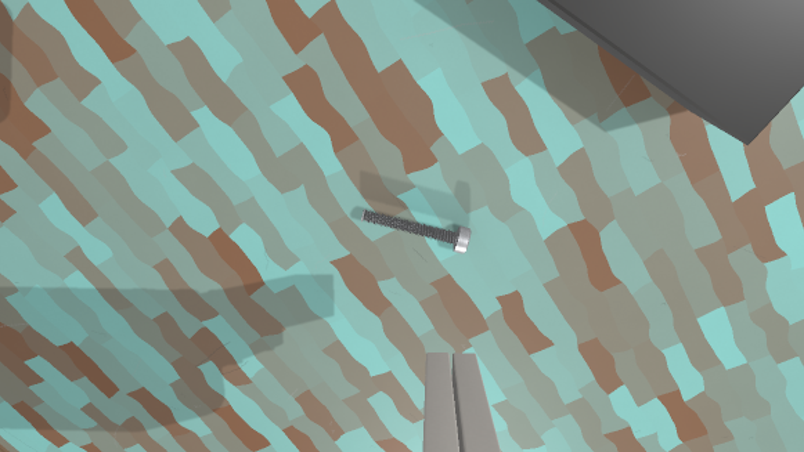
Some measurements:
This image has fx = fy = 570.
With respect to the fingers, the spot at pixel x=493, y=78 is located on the right.
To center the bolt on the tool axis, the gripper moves 6 mm left and 18 mm up.
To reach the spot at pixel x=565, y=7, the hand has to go right.
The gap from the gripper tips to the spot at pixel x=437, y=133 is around 84 mm.
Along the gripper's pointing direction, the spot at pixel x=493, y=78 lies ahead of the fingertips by 64 mm.
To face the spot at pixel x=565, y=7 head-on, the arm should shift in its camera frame up.
